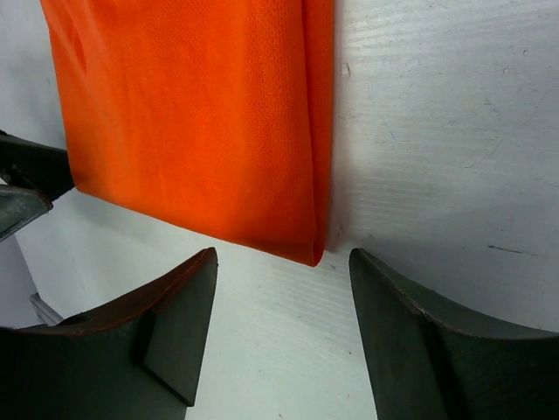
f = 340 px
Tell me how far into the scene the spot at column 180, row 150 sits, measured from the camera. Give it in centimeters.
~17.2 cm.
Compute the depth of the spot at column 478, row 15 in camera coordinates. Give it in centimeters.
~9.7 cm.
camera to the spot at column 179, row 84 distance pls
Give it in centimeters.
~15.7 cm.
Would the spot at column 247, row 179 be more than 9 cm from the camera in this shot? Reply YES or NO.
YES.
